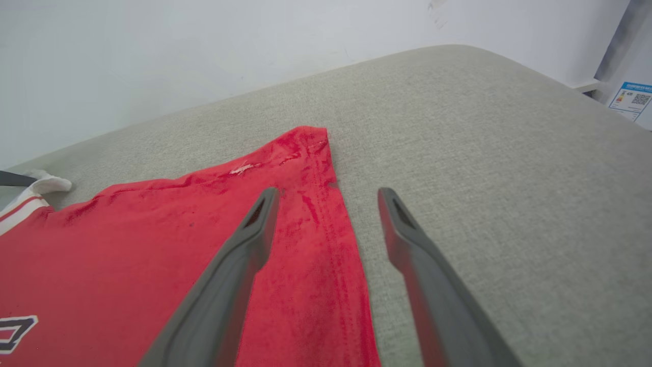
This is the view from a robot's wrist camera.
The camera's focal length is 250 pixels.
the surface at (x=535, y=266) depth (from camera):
13.2 cm.
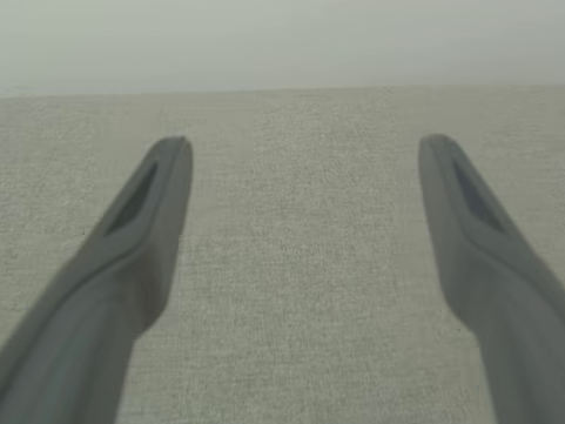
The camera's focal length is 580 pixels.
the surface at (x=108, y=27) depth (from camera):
63.0 cm.
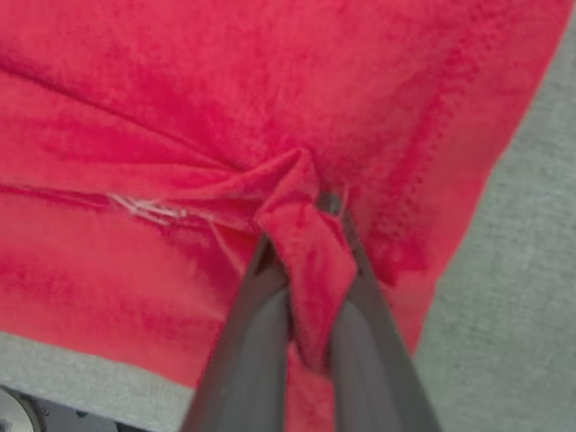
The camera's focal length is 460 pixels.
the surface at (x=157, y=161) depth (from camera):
10.6 cm.
